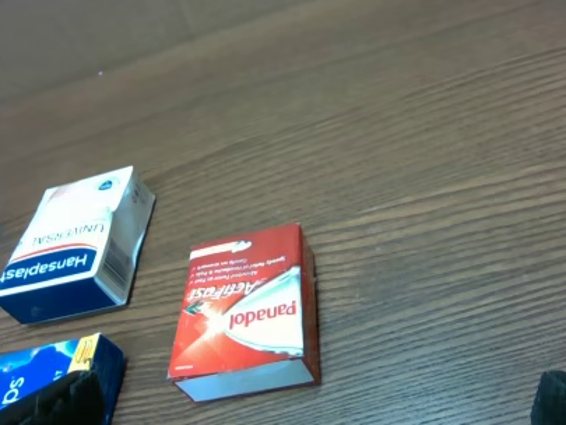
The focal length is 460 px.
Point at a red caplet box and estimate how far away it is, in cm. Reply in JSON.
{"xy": [246, 344], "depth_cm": 21.9}
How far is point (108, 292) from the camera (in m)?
0.285
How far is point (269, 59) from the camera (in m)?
0.481
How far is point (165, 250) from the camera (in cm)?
32.6
